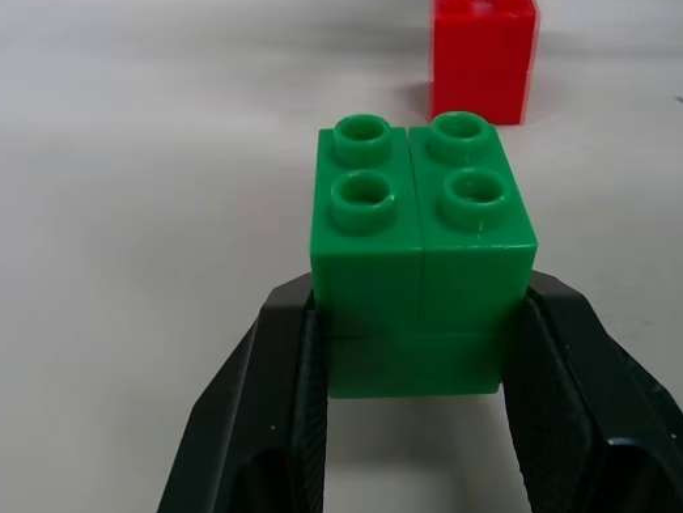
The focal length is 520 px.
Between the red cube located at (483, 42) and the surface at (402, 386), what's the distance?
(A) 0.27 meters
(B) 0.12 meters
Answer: B
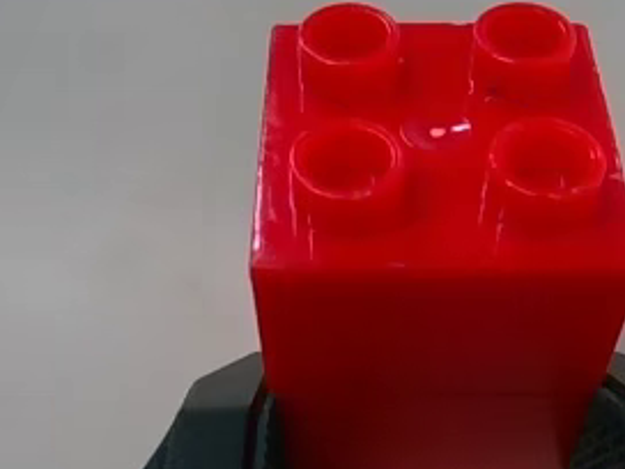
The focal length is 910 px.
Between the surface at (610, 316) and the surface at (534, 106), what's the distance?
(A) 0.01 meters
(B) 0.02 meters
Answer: B
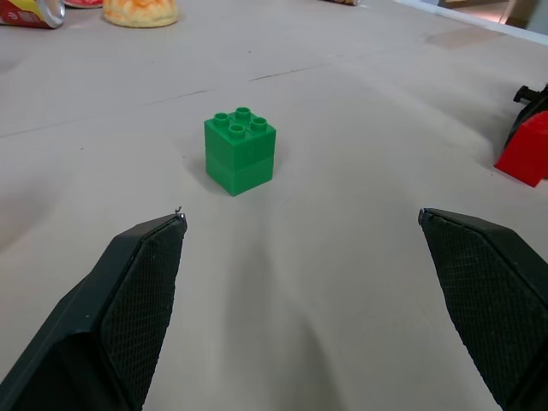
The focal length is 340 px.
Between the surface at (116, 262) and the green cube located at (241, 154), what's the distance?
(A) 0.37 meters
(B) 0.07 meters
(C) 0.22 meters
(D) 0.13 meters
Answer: D
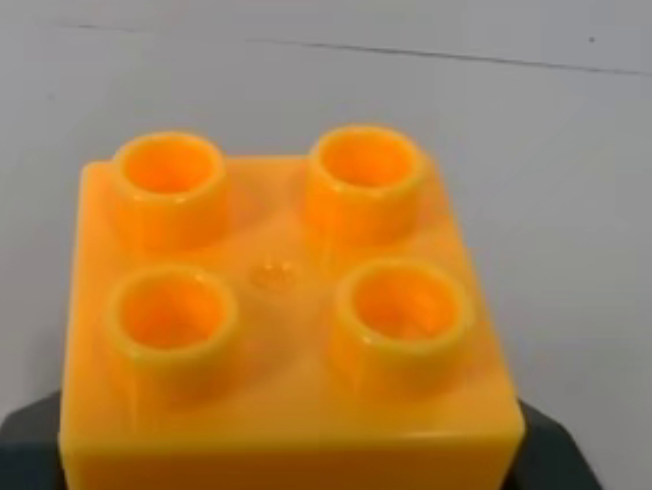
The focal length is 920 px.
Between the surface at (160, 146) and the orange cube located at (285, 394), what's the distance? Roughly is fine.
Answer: 0.03 meters
